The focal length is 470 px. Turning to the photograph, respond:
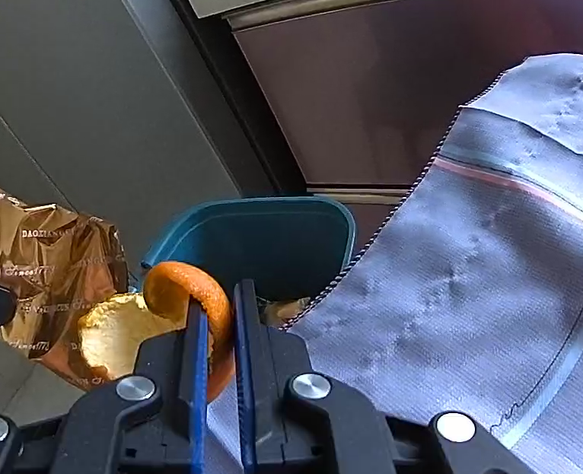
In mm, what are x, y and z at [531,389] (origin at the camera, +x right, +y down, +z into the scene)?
(103, 66, 172)

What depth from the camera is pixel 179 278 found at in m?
0.12

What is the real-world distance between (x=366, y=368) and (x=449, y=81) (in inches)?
16.01

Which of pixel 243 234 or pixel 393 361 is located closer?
pixel 393 361

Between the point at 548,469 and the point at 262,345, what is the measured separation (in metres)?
0.14

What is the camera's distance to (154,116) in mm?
625

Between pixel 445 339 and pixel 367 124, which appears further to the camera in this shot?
pixel 367 124

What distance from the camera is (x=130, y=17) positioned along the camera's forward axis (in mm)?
491

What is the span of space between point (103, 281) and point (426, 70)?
445 millimetres

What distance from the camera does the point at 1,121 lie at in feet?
2.74

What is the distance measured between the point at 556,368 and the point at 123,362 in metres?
0.17

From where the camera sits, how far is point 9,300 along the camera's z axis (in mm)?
182

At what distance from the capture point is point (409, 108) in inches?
21.93

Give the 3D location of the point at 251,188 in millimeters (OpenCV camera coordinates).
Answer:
(-62, -75, 722)

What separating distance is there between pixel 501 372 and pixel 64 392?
140.7 centimetres

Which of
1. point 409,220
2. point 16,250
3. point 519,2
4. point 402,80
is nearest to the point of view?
point 16,250

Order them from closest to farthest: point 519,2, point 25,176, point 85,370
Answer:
point 85,370
point 519,2
point 25,176

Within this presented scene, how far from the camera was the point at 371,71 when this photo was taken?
536mm

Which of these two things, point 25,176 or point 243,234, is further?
point 25,176

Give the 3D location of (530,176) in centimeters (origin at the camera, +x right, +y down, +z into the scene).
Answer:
(12.9, -2.8, 22.5)

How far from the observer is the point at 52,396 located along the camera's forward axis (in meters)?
1.28

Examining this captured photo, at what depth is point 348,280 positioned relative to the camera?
0.25 metres
